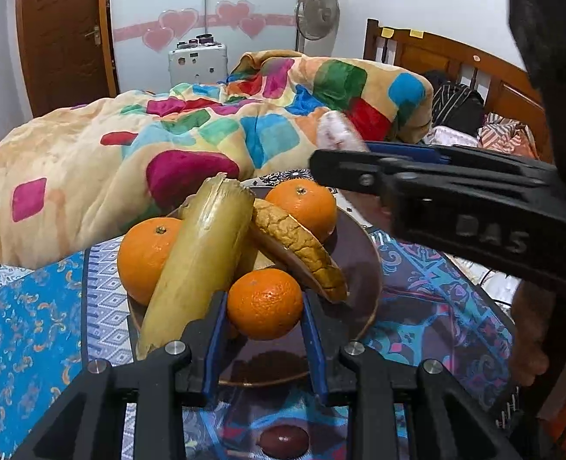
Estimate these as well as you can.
20 inches: is the spot at pixel 463,116 farther than that from the camera?
[A] Yes
[B] No
[A]

Which is closer to where the photo was taken from, the spot at pixel 304,300 or the spot at pixel 111,54?
[A] the spot at pixel 304,300
[B] the spot at pixel 111,54
[A]

Estimate the camera's range to the spot at pixel 136,167.
[A] 14.2 inches
[B] 8.5 inches
[A]

